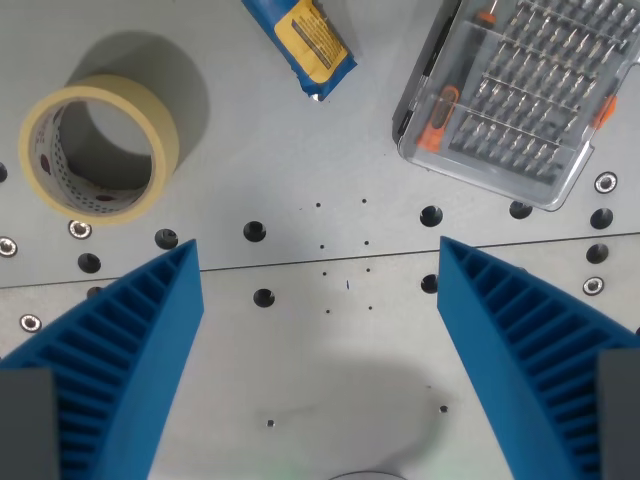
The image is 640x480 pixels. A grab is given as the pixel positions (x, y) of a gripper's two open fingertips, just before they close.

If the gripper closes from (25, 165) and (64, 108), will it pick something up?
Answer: No

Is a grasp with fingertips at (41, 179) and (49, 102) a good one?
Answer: No

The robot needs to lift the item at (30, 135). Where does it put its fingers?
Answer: [[41, 81], [78, 119]]

